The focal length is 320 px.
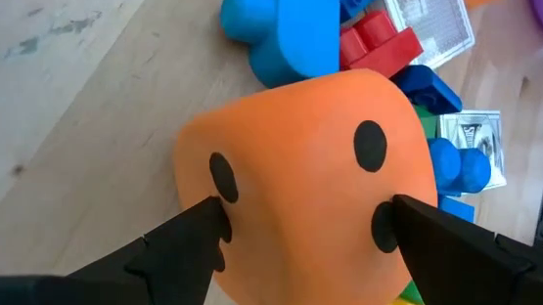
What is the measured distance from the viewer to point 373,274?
3.98 inches

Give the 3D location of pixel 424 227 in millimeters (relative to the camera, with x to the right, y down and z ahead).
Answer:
(42, 20, 85)

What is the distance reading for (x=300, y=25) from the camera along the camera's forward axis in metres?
0.15

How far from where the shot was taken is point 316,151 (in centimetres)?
8.9

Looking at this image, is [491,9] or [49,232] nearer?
[49,232]

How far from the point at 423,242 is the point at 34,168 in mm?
143

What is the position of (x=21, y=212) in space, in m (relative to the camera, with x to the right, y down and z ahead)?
(-0.098, 0.024, 0.124)

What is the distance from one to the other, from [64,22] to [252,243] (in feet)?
0.40

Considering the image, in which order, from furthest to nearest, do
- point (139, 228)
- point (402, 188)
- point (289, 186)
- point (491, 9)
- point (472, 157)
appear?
point (491, 9)
point (472, 157)
point (139, 228)
point (402, 188)
point (289, 186)

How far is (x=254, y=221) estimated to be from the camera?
0.311ft

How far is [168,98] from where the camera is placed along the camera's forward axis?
0.502 ft

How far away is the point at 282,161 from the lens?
8.7 cm

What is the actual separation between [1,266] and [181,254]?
0.10m

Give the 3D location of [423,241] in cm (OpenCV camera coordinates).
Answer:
(4.2, 2.5, 8.6)

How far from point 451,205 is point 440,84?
83 millimetres

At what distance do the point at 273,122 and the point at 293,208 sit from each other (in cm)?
2.5

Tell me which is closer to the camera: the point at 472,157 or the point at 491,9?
the point at 472,157

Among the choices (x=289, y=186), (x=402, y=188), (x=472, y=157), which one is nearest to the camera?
(x=289, y=186)

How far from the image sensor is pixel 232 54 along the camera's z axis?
170 mm

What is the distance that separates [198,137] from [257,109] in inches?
1.19

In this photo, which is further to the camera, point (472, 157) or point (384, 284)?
point (472, 157)

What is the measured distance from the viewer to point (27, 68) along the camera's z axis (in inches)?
4.97

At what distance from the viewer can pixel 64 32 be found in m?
0.13
